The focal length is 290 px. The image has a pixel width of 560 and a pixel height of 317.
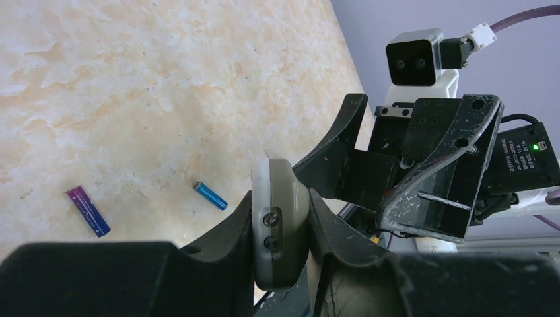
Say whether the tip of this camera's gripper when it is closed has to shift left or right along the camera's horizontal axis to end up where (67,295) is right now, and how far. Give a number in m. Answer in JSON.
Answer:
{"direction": "left", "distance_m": 0.023}

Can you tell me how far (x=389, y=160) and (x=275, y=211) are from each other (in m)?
0.169

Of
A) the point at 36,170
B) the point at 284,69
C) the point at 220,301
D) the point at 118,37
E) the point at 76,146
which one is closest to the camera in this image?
the point at 220,301

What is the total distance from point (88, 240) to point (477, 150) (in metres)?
0.294

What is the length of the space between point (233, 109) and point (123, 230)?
0.640 feet

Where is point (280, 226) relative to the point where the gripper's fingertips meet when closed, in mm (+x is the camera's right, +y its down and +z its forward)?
(-1, 4, -50)

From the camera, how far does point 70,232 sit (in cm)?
21.5

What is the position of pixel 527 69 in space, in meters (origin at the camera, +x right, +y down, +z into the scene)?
(0.503, -0.185, 0.582)

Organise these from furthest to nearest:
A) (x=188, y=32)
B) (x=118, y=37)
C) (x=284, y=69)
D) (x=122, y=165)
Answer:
(x=284, y=69), (x=188, y=32), (x=118, y=37), (x=122, y=165)

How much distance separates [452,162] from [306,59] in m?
0.414

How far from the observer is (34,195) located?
204 mm

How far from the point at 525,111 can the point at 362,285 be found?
2.503 feet

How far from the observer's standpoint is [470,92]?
2.132 ft

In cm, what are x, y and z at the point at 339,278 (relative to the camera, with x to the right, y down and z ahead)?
(1.2, 2.7, 6.4)

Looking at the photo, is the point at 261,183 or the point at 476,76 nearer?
the point at 261,183

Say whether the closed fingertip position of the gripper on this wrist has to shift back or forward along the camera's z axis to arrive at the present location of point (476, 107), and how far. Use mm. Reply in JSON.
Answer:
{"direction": "forward", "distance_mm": 42}

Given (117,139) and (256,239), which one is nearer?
(256,239)

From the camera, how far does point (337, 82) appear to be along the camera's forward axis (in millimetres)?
632

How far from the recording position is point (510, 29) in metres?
0.577

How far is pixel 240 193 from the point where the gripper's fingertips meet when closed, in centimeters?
20.9

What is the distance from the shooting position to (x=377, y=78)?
2.465ft

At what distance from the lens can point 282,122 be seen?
1.462ft

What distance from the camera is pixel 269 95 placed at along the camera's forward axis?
437mm

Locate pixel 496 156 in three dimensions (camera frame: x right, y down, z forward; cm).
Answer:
(18.7, -0.2, 24.9)

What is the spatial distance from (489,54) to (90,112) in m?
0.734

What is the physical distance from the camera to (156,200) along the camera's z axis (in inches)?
10.63

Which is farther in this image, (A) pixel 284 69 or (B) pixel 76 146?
(A) pixel 284 69
